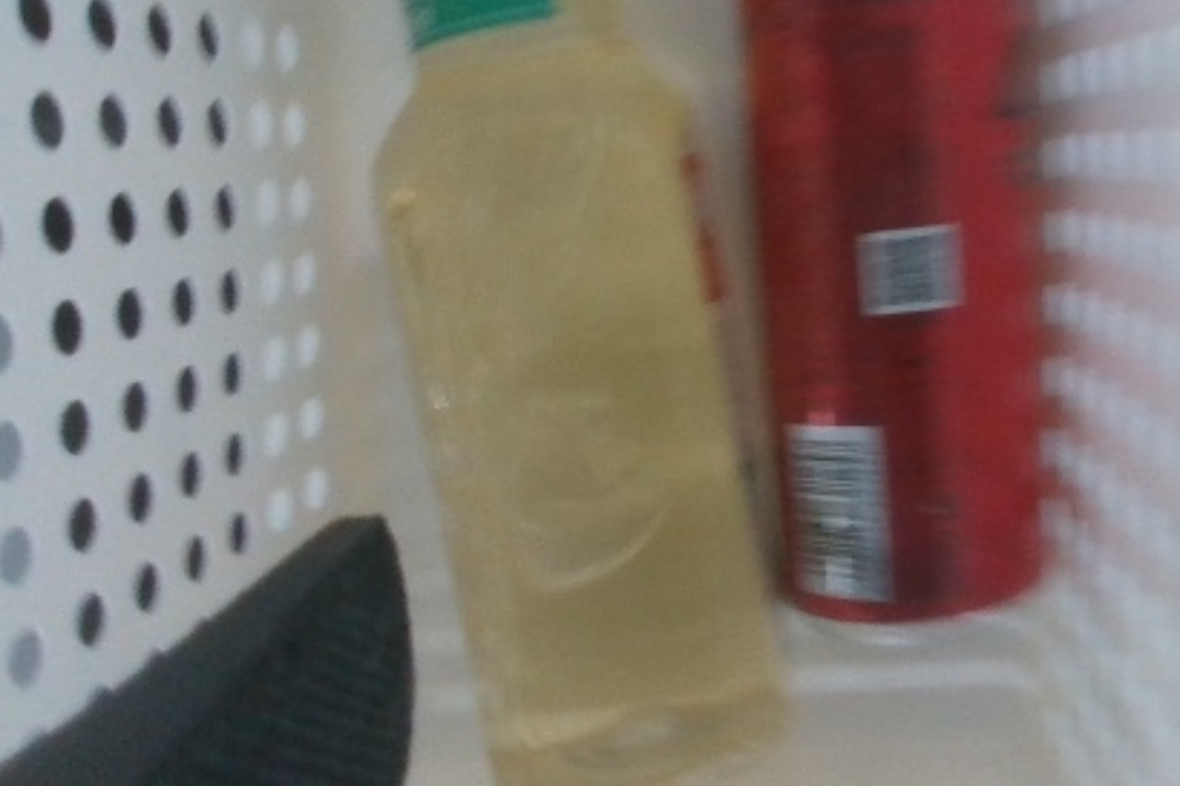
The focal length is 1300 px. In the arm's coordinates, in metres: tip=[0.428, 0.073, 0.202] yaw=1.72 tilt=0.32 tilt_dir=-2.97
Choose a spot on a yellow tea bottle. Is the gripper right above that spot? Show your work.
Yellow tea bottle: pixel (574, 384)
Going straight down, the gripper lands at: (807, 409)
Gap right in the picture ≈ -0.039 m
Gap up in the picture ≈ 0.008 m
Picture right, in the arm's axes = (cos(yaw), sin(yaw)) = (cos(1.72), sin(1.72)) = (-0.149, 0.989)
Picture up, in the arm's axes = (-sin(yaw), cos(yaw)) = (-0.989, -0.149)
Move = gap right · picture right + gap up · picture up = -0.039 · (-0.149, 0.989) + 0.008 · (-0.989, -0.149) = (-0.002, -0.040) m
Target = tip + move = (0.428, 0.073) + (-0.002, -0.040) = (0.426, 0.033) m
Distance to move = √((-0.002)² + (-0.040)²) = 0.040 m
Lined up (within 0.02 m)? 0.040 ≥ 0.02, so no
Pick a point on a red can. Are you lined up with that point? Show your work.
Red can: pixel (896, 223)
Going straight down, the gripper lands at: (807, 409)
Gap right in the picture ≈ 0.017 m
Gap up in the picture ≈ 0.034 m
Picture right, in the arm's axes = (cos(yaw), sin(yaw)) = (cos(1.72), sin(1.72)) = (-0.149, 0.989)
Picture up, in the arm's axes = (-sin(yaw), cos(yaw)) = (-0.989, -0.149)
Move = gap right · picture right + gap up · picture up = 0.017 · (-0.149, 0.989) + 0.034 · (-0.989, -0.149) = (-0.036, 0.012) m
Target = tip + move = (0.428, 0.073) + (-0.036, 0.012) = (0.392, 0.085) m
Distance to move = √((-0.036)² + 0.012²) = 0.038 m
Lined up (within 0.02 m)? 0.038 ≥ 0.02, so no
